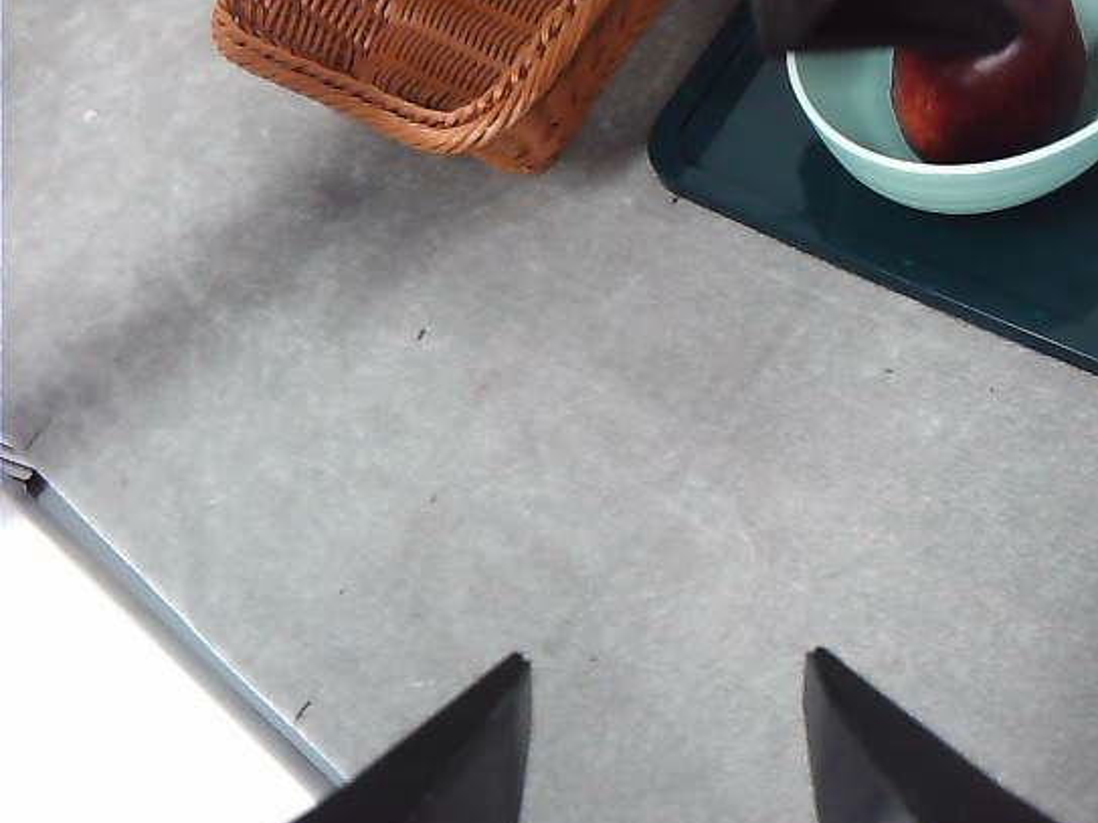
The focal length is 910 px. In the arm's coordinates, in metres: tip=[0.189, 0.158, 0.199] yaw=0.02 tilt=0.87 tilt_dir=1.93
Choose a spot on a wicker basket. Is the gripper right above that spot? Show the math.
Wicker basket: at (510, 100)
Going straight down, the gripper lands at: (872, 796)
Gap right in the image ≈ -0.099 m
Gap up in the image ≈ 0.236 m
Image right, in the arm's axes = (cos(yaw), sin(yaw)) = (cos(0.02), sin(0.02)) = (1.000, 0.020)
Image up, in the arm's axes = (-sin(yaw), cos(yaw)) = (-0.020, 1.000)
Move = gap right × image right + gap up × image up = -0.099 × (1.000, 0.020) + 0.236 × (-0.020, 1.000) = (-0.104, 0.234) m
New position = tip + move = (0.189, 0.158) + (-0.104, 0.234) = (0.085, 0.392) m
Length of the move = √((-0.104)² + 0.234²) = 0.256 m
Lined up (within 0.02 m)? 0.256 ≥ 0.02, so no
